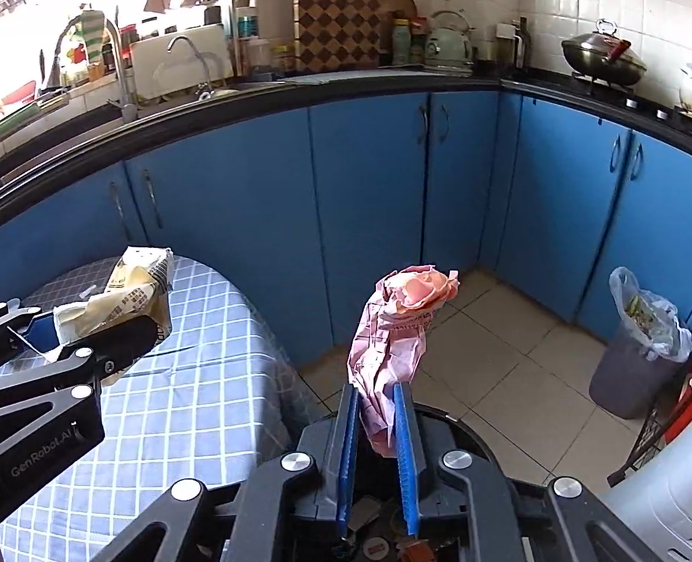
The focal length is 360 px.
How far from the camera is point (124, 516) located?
19.8cm

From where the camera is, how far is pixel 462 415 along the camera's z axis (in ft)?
2.982

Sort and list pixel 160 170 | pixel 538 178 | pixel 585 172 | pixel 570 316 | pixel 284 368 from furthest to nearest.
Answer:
pixel 570 316
pixel 538 178
pixel 585 172
pixel 160 170
pixel 284 368

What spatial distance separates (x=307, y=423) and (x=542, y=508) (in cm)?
39.3

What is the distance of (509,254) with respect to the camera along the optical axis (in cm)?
125.6

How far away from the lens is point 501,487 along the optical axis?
0.060 m

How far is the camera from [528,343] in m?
1.096

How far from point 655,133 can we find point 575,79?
0.485m

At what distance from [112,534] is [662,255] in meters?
1.270

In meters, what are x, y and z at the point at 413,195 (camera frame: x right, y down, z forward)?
(0.192, -0.245, 0.991)

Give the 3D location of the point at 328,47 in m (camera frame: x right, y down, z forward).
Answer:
(-0.072, -0.768, 0.991)

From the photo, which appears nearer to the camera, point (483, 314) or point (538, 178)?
point (538, 178)

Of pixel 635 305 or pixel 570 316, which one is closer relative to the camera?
pixel 635 305

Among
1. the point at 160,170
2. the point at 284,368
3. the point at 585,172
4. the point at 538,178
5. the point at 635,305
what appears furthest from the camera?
the point at 538,178

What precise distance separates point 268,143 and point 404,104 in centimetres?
37.4

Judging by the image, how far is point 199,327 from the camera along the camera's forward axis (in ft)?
1.216

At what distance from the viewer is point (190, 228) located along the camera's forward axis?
648 mm

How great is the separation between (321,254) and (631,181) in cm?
90.7

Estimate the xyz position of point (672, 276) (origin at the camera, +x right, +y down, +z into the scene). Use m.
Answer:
(0.954, -0.032, 0.723)

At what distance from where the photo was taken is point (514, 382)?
97.8cm

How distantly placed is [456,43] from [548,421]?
1355 millimetres

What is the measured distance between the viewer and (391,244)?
1.034m

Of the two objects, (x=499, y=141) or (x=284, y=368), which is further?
(x=499, y=141)
